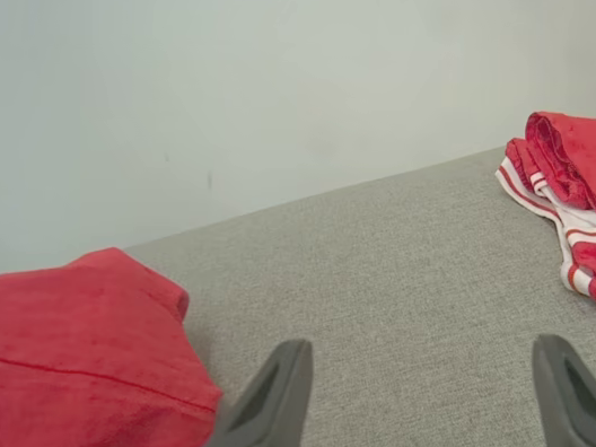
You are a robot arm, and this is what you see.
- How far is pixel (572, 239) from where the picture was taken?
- 10.5 inches.
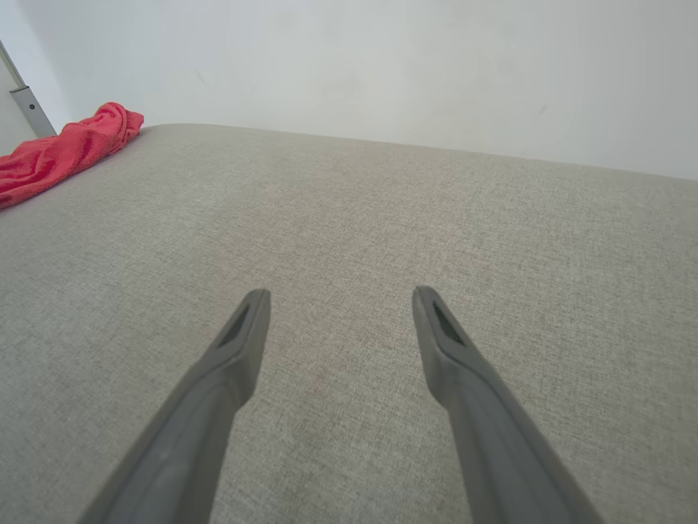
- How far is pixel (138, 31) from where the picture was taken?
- 26.5 inches.
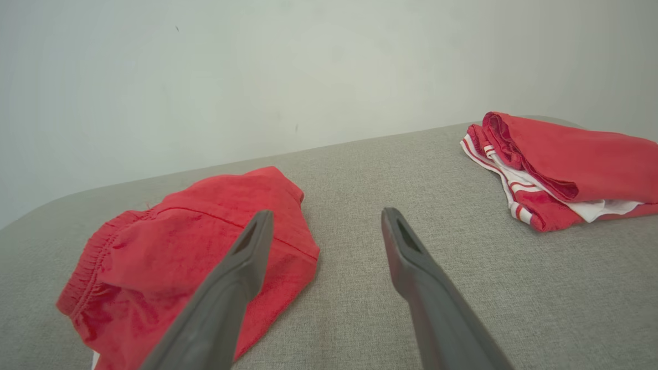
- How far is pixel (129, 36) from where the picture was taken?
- 22.8 inches.
